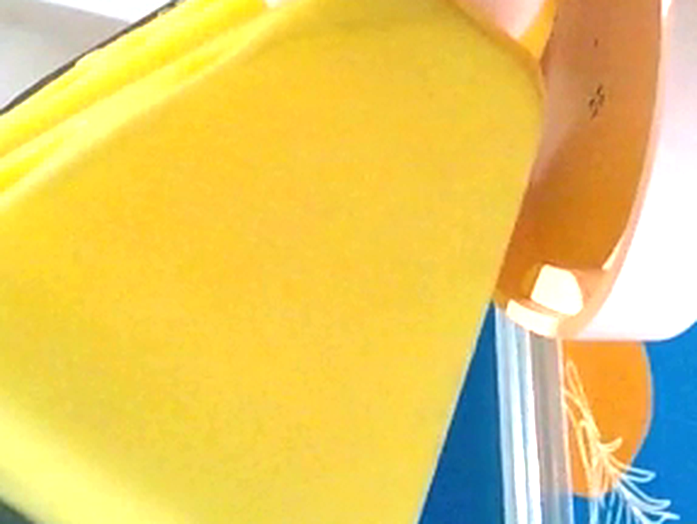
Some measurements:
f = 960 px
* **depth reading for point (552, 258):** 8.0 cm
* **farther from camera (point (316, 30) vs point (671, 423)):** point (671, 423)
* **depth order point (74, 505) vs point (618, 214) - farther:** point (618, 214)
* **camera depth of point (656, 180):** 6.9 cm
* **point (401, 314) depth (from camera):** 5.5 cm
